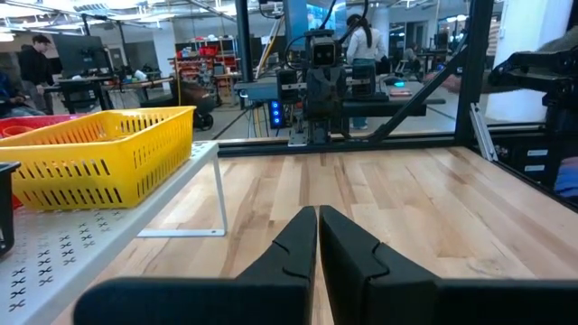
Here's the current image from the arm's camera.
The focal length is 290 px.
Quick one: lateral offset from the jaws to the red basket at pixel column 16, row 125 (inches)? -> 12.9 in to the left
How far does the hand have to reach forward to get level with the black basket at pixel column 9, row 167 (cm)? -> ~6.0 cm
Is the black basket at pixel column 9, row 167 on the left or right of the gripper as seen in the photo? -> Left
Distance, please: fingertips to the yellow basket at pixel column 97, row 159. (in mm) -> ~170 mm
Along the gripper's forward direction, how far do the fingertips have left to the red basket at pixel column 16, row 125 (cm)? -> ~23.0 cm
